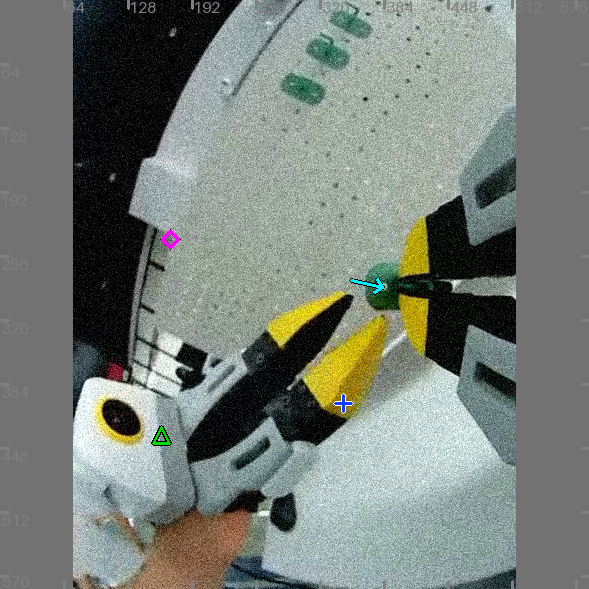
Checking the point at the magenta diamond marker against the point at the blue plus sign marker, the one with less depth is the point at the blue plus sign marker.
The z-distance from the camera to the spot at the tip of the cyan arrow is 12 cm.
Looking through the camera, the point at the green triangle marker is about 10 cm away.
